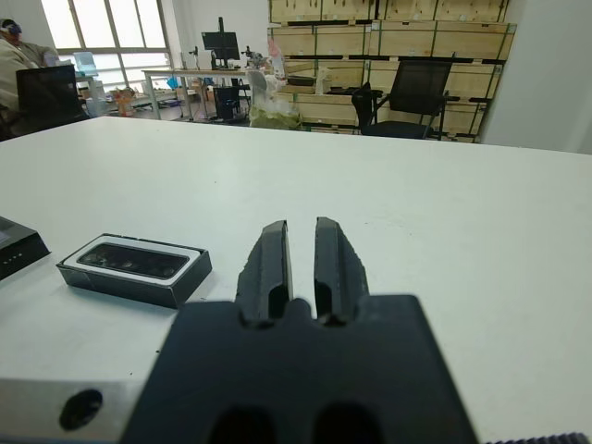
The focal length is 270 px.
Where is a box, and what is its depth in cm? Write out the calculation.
Pixel: (159, 273)
Endpoints: (66, 258), (202, 281)
Span in the image = √((202 − 66)² + (281 − 258)²) = 138 px
True span ≈ 11.0 cm
Depth = focal length × true span / span in the image = 270 × 11.0 / 138 = 21.5 cm
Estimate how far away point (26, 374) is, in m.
0.156
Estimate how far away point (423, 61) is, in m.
1.958
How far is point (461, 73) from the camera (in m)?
2.124
